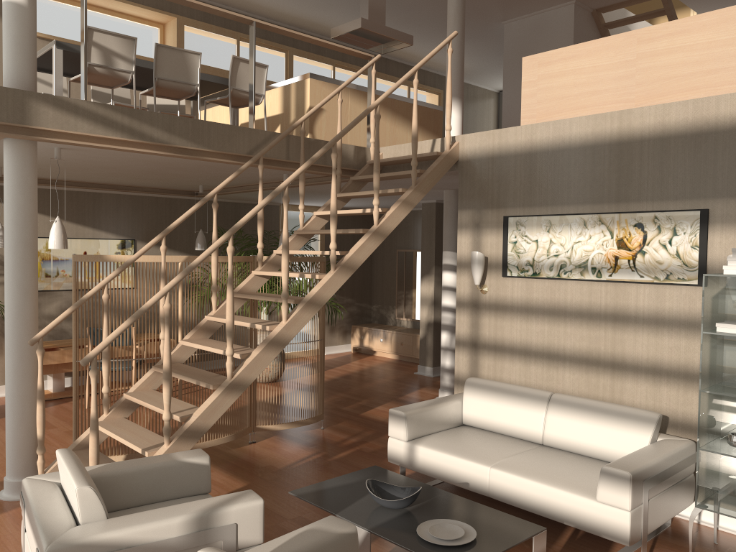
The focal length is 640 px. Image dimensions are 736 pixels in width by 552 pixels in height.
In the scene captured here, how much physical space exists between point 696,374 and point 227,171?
14.9 feet

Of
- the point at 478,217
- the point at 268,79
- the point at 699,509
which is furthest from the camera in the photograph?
the point at 268,79

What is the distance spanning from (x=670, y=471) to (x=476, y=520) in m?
1.20

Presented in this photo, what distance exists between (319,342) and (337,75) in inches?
232

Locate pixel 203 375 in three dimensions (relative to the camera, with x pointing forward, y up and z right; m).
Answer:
(4.29, -0.67, -1.11)

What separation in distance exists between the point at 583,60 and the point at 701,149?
124cm

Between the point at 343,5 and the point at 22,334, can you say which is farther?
the point at 343,5

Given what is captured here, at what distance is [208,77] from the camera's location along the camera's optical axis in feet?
20.9

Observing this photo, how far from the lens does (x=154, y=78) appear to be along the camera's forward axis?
5.63 meters

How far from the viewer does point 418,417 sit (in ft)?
14.8

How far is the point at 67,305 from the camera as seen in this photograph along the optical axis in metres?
7.65

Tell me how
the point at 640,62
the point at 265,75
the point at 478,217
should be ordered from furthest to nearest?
the point at 265,75
the point at 478,217
the point at 640,62

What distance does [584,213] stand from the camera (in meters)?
4.63

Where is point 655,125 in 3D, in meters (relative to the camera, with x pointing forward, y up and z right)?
(4.25, 1.00, 1.92)

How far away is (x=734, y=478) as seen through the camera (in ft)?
12.1

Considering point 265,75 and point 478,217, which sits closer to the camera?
point 478,217

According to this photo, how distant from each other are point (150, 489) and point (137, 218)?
558 cm

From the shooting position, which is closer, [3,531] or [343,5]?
[3,531]

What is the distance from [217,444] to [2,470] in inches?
62.4

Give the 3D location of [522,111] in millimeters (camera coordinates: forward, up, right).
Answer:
(5216, 1350, 1268)

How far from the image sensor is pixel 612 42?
4.66 m

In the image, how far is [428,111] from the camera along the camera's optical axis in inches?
325

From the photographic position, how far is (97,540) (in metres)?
2.48
